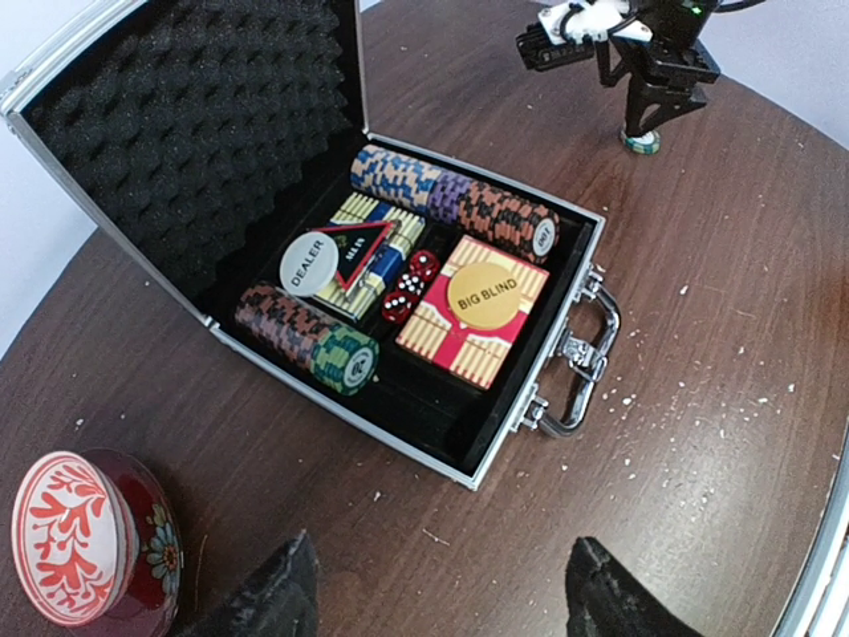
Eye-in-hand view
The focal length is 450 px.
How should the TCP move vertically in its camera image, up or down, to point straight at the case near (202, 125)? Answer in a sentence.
Shift up, then it points at the case near (202, 125).
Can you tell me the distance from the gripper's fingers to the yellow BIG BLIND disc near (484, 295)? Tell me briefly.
Something like 0.204 m.
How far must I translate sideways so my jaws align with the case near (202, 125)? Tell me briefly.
Around 0.129 m left.
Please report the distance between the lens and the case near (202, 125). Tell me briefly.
0.202 m.
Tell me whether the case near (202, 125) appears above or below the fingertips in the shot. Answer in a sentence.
The case near (202, 125) appears above the fingertips in the shot.
